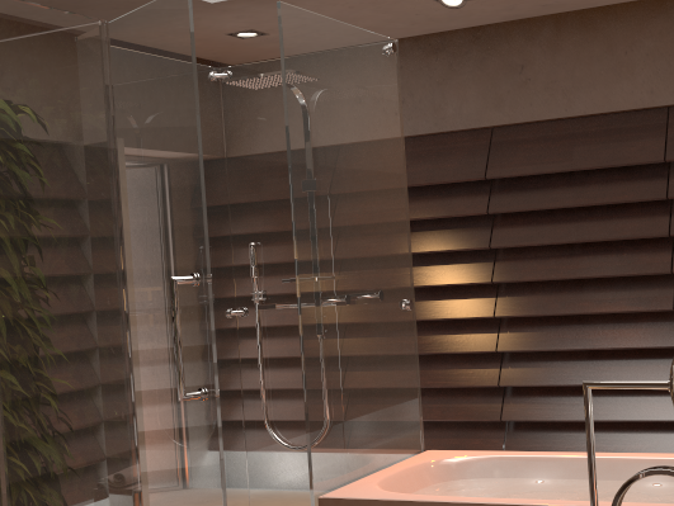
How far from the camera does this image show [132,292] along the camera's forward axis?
403 cm

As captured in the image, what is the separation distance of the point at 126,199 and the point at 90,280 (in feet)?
6.08

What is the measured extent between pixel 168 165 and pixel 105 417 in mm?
1660

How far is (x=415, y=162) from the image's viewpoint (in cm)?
637

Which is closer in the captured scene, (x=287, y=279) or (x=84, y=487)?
(x=84, y=487)

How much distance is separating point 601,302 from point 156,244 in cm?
281

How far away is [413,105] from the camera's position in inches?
251

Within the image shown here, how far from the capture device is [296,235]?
3.87m

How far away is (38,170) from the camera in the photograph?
2.11 meters

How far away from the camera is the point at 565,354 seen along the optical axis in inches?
235

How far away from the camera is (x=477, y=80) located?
20.3ft

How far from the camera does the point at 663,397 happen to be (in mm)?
5697

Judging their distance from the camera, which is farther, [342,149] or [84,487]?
[342,149]

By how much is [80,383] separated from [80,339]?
0.08 metres

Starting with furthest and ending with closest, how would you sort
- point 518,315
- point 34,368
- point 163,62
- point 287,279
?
point 518,315, point 287,279, point 163,62, point 34,368

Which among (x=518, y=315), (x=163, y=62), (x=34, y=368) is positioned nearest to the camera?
(x=34, y=368)

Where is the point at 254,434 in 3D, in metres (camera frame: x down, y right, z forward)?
(0.81, -0.37, 5.04)

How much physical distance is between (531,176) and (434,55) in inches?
35.1

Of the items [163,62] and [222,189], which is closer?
[163,62]

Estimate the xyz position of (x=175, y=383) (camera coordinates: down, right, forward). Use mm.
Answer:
(437, -536, 3799)

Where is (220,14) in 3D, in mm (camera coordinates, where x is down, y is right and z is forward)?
(-1116, -542, 5362)

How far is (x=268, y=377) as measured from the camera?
16.4ft

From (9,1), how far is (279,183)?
9.48 feet
